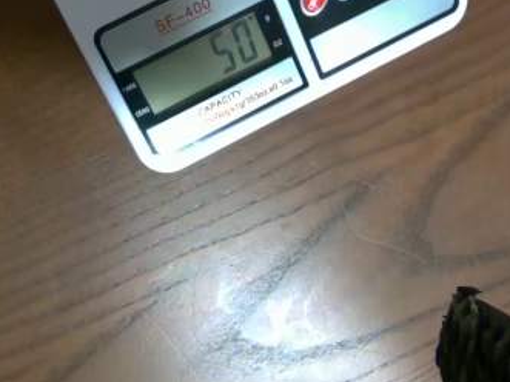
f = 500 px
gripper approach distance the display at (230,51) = 0.118m
